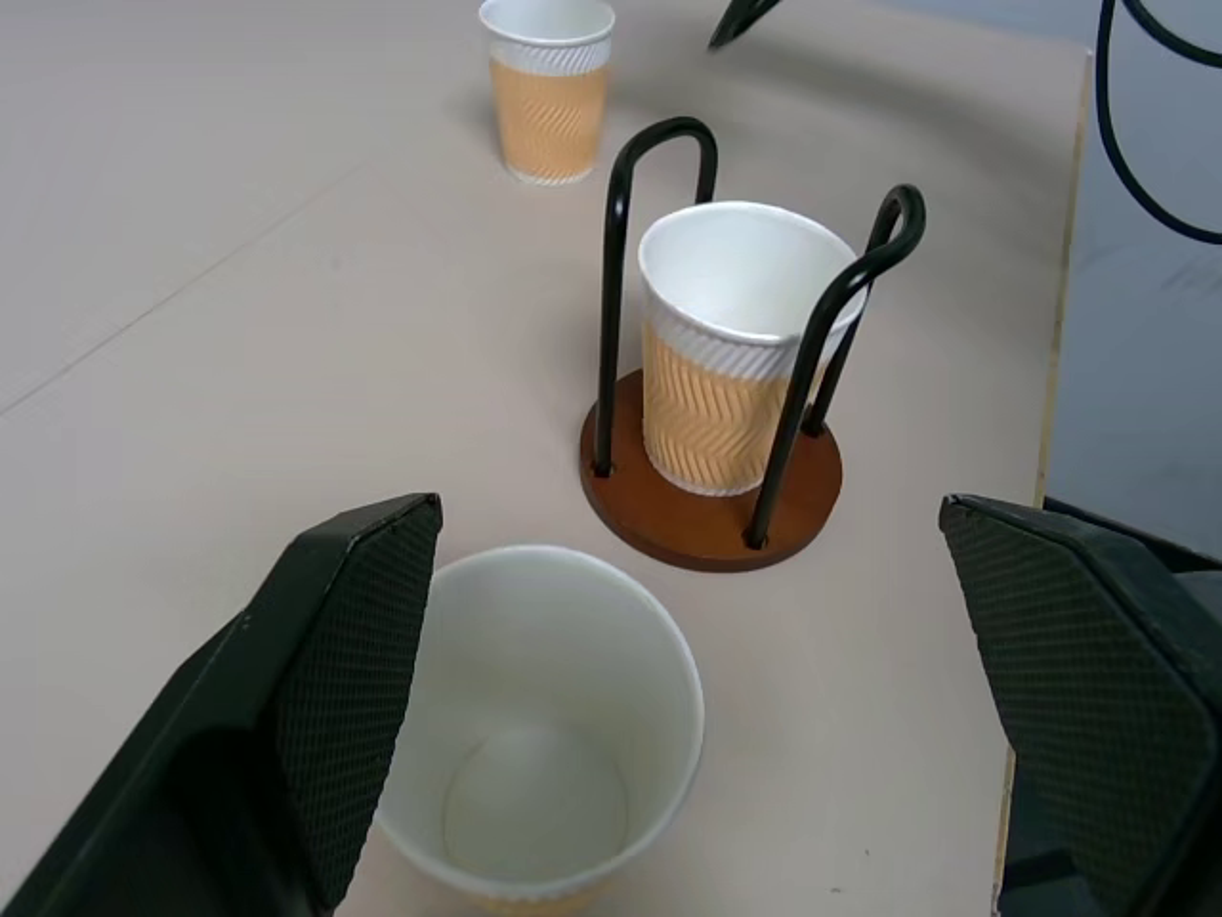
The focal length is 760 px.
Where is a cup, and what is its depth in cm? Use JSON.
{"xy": [548, 46], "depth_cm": 36.7}
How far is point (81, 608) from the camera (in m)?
0.258
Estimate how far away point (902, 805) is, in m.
0.226
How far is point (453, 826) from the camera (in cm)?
21.2
